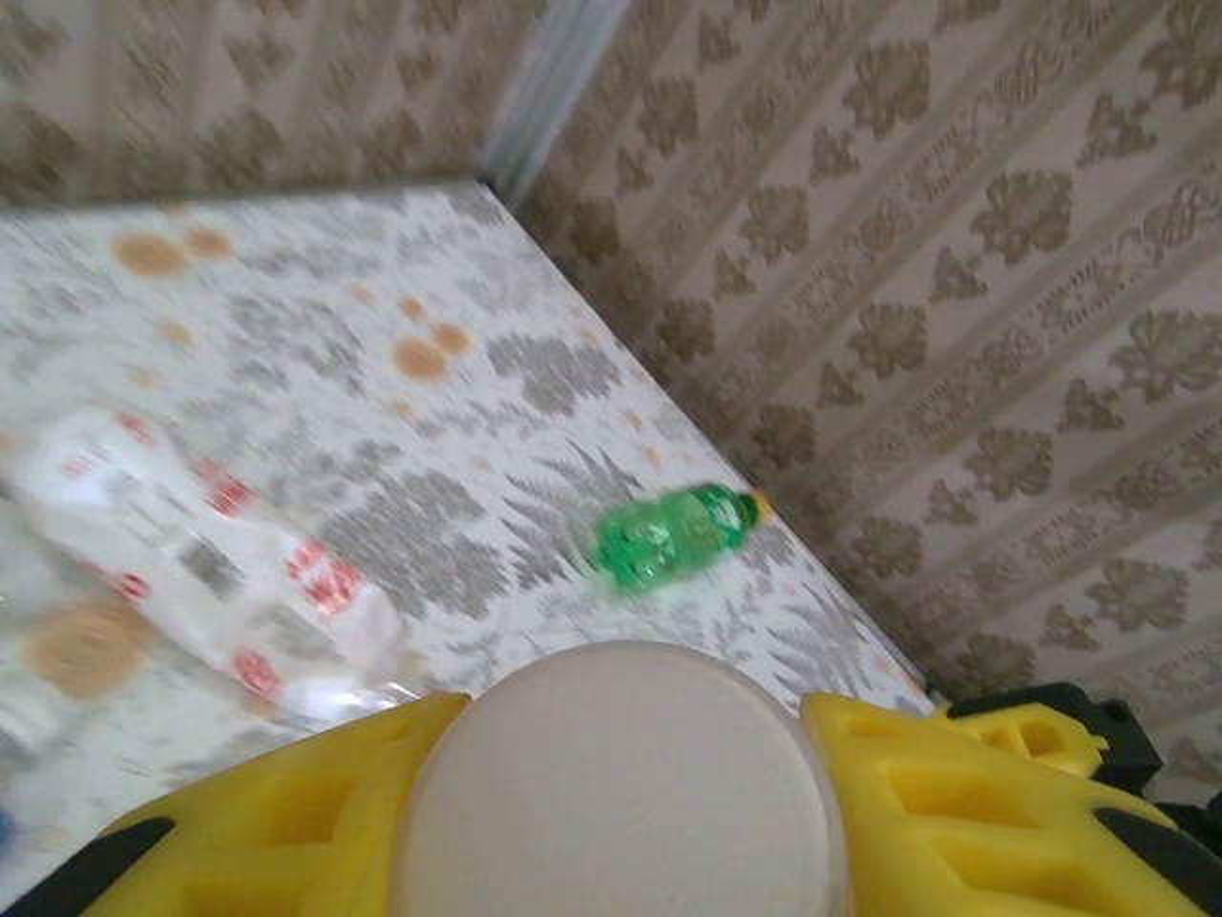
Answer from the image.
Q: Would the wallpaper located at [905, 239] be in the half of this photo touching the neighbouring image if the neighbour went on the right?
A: yes
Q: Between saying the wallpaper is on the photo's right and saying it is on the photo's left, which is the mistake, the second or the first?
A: the second
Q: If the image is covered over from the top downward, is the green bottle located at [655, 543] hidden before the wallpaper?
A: no
